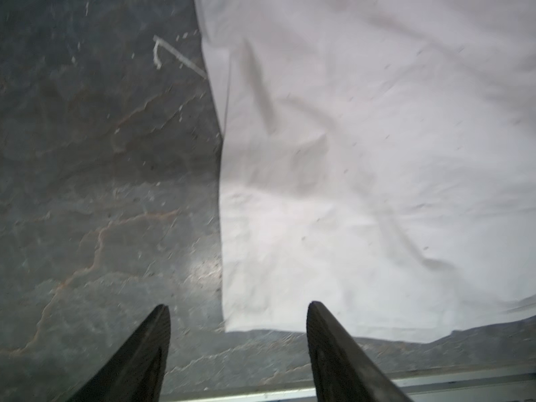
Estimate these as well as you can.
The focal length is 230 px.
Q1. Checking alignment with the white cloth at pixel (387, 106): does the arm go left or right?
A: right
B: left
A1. A

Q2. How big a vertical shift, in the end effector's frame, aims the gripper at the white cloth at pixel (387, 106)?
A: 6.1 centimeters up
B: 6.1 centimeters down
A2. A

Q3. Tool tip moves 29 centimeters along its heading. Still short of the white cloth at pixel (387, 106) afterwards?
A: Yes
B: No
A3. B

